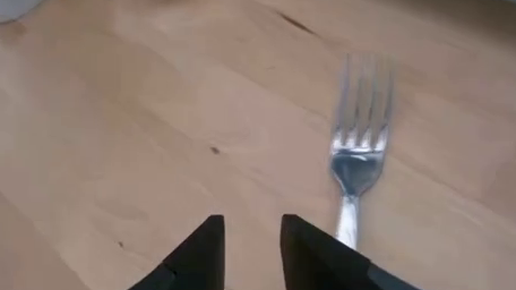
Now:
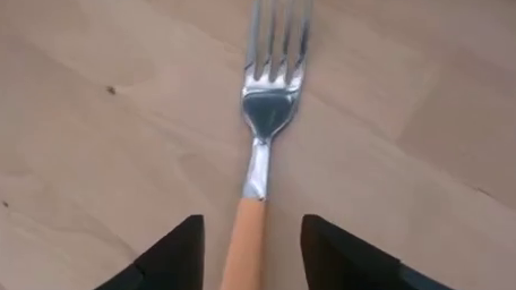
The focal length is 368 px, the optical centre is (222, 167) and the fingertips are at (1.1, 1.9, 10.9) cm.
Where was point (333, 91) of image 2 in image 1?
[415, 155]
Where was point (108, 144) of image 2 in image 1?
[210, 196]
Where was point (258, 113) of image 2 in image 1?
[346, 172]
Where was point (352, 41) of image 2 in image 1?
[432, 112]
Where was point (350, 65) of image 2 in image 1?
[430, 133]
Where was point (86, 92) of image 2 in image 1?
[192, 151]
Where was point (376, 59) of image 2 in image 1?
[455, 128]
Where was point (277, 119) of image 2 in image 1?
[364, 178]
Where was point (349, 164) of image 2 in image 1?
[433, 221]
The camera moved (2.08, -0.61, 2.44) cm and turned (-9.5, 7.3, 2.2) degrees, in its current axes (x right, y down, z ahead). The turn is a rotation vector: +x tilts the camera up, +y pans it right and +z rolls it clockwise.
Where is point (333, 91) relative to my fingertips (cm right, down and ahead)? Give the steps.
Same point in image 1: (415, 155)
Lens distortion: small
Without the rotation = (415, 155) rotated by (9.5, -7.3, -2.2) degrees = (360, 89)
Shift in x = 360 − 333 = 27 px
Pixels from centre = 360 − 222 = 138 px
Depth = (focal length × move right − pixels from centre × move ahead) ÷ shift = (368 × 2.08 − 138 × 2.44) ÷ 27 = (765.44 − 336.72) ÷ 27 = 428.72 ÷ 27 = 15.9 cm
Right of the camera = (x − centre x) × depth ÷ focal length = (333 − 222) × 15.9 ÷ 368 = 4.8 cm
Down from the camera = (y − centre y) × depth ÷ focal length = (91 − 167) × 15.9 ÷ 368 = -3.3 cm
Offset = (right, down, depth) − fingertips = (4.8, -3.3, 15.9) − (1.1, 1.9, 10.9) = (3.7, -5.2, 5.0) cm
Between the fingers? no
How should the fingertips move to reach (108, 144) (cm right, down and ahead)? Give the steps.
Same point in image 1: (210, 196)
Lens distortion: small
Without the rotation = (210, 196) rotated by (9.5, -7.3, -2.2) degrees = (162, 136)
Shift in x = 162 − 108 = 54 px
Pixels from centre = 162 − 222 = -60 px
Depth = (focal length × move right − pixels from centre × move ahead) ÷ shift = (368 × 2.08 − (-60) × 2.44) ÷ 54 = (765.44 − (-146.4)) ÷ 54 = 911.84 ÷ 54 = 16.9 cm
Right of the camera = (x − centre x) × depth ÷ focal length = (108 − 222) × 16.9 ÷ 368 = -5.2 cm
Down from the camera = (y − centre y) × depth ÷ focal length = (144 − 167) × 16.9 ÷ 368 = -1.1 cm
Offset = (right, down, depth) − fingertips = (-5.2, -1.1, 16.9) − (1.1, 1.9, 10.9) = (-6.3, -3.0, 6.0) cm
Between the fingers? no
